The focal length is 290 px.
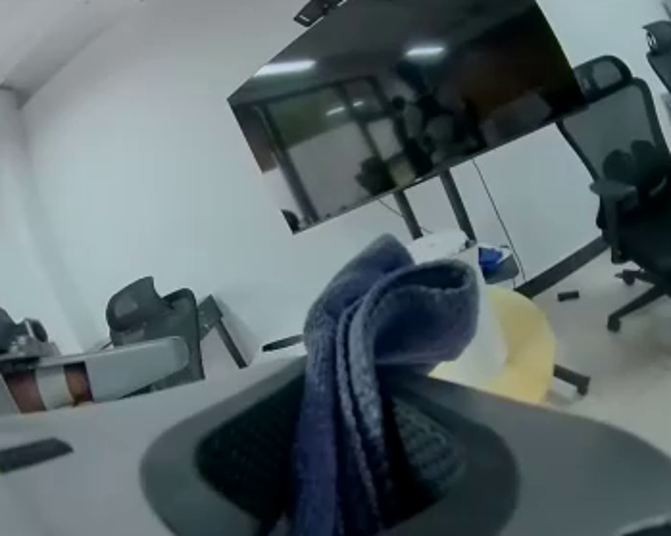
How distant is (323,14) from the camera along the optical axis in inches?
32.99

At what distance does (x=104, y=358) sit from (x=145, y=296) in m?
1.117

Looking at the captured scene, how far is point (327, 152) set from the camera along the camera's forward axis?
1051 millimetres

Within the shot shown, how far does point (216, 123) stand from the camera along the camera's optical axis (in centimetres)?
138.2

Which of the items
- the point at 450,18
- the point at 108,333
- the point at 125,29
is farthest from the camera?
the point at 108,333

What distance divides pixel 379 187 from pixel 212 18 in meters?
1.439

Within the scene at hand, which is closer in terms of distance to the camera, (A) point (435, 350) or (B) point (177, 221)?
(A) point (435, 350)

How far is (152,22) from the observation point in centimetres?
120.2

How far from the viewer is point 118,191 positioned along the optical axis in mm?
1500

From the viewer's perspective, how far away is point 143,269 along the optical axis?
5.296 feet

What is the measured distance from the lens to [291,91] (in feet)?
3.239

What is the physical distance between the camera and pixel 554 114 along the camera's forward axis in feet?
2.231

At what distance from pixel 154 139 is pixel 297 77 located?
103.0 centimetres

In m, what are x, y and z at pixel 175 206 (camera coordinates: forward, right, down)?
(1.512, -0.924, -0.329)

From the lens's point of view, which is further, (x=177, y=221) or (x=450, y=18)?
(x=177, y=221)

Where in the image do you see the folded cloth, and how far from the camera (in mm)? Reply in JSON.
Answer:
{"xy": [370, 396], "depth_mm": 86}

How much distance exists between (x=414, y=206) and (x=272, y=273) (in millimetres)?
858

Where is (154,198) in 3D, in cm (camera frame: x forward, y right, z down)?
(150.4, -107.2, -37.5)
